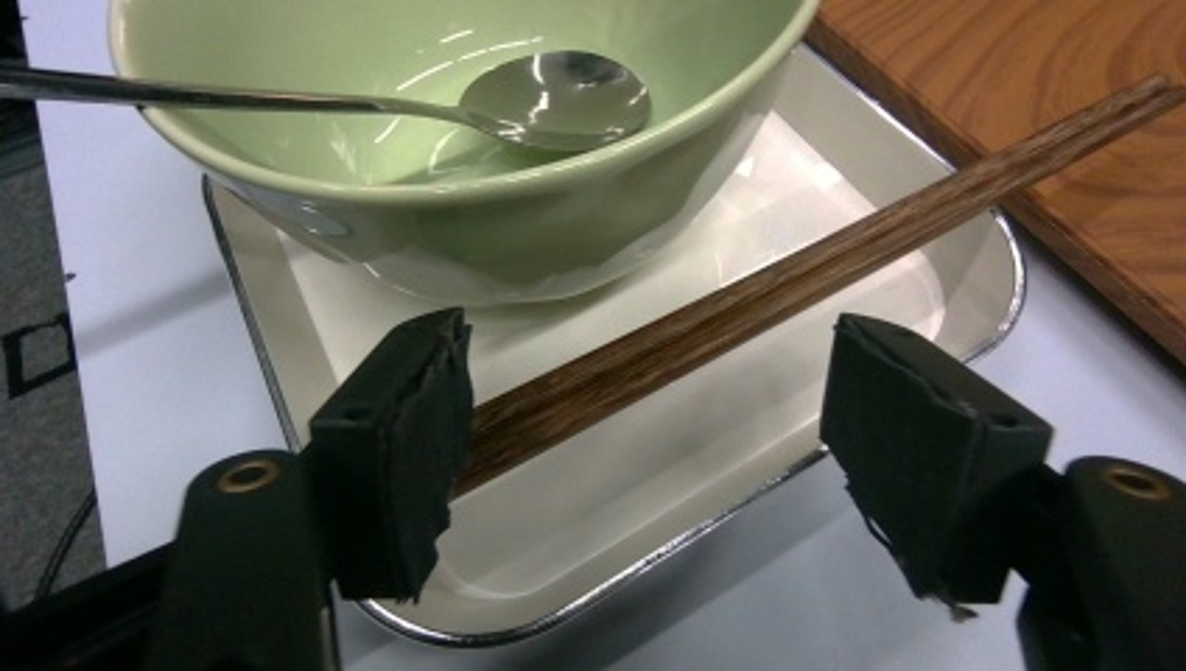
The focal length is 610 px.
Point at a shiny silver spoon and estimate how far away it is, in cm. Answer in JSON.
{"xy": [560, 102], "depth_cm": 13.6}
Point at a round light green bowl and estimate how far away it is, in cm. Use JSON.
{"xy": [482, 222], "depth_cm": 8.1}
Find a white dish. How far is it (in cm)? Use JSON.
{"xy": [583, 518], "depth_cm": 12.0}
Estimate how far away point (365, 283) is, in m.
0.15
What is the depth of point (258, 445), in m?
0.13
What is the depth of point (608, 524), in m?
0.12
